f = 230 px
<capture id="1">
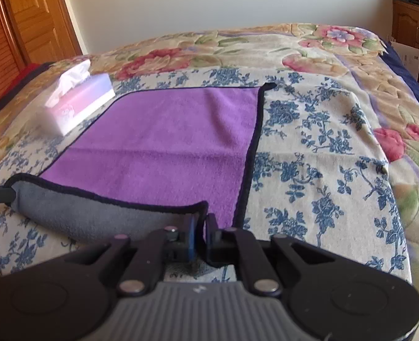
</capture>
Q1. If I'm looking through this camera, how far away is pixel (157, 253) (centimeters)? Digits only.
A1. 7.2

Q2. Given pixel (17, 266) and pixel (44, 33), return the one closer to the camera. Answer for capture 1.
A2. pixel (17, 266)

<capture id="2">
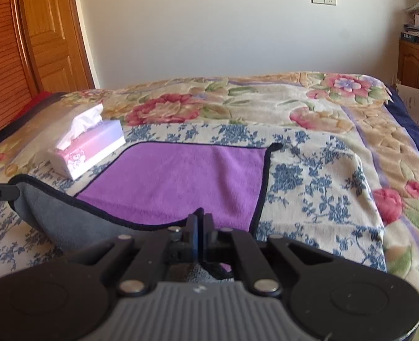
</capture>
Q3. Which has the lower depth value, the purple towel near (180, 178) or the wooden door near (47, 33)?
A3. purple towel

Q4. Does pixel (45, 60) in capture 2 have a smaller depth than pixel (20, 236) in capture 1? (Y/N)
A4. N

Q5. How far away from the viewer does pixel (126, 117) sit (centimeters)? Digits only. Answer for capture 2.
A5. 62.9

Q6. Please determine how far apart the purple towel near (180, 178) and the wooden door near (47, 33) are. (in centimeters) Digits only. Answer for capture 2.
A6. 163.3

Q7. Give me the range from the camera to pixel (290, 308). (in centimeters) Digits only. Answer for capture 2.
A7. 4.7

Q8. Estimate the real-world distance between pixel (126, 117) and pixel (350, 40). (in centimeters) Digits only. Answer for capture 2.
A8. 133.1

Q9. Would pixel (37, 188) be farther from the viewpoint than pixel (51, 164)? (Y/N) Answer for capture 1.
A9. N

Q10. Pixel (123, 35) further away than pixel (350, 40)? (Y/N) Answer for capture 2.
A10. Y

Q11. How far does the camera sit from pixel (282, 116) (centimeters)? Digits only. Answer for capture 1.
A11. 27.1

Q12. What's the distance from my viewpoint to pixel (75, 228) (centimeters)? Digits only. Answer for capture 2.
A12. 16.4

